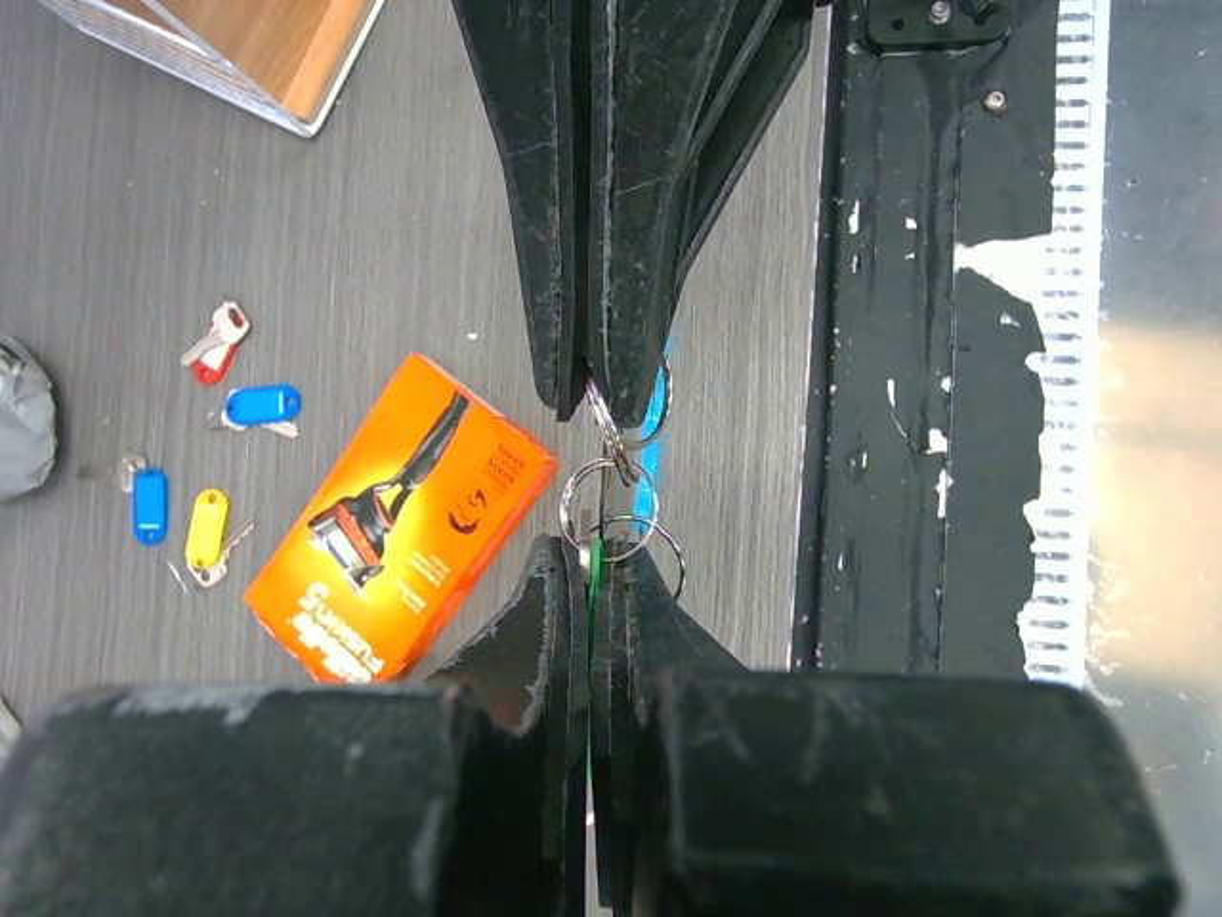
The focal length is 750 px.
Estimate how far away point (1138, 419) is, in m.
0.364
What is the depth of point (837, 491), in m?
0.391
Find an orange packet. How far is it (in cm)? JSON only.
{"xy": [434, 478], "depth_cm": 40.9}
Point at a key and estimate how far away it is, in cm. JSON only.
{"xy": [231, 325], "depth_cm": 45.6}
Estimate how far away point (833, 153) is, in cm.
39.9
